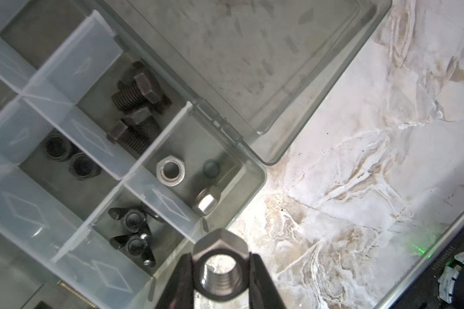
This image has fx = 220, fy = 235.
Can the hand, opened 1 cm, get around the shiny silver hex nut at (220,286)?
No
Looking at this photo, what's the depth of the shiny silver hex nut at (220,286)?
It's 9.3 cm away.
